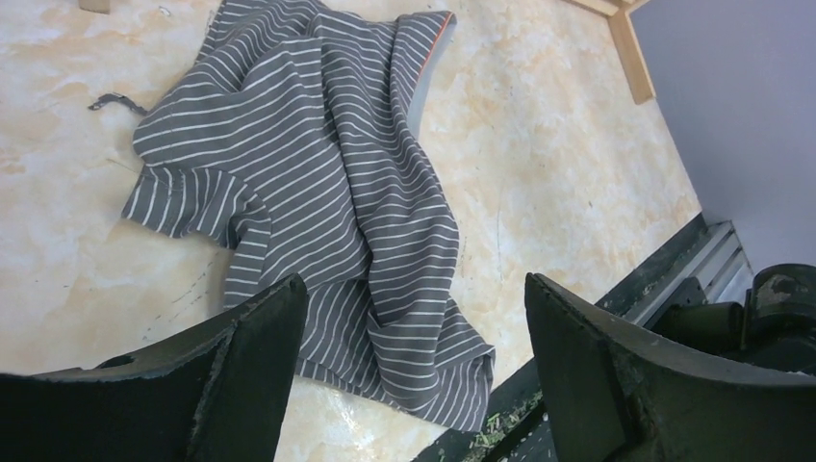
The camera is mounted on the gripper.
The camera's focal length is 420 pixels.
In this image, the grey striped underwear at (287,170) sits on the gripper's left.
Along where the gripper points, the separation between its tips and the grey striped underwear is 8 cm.
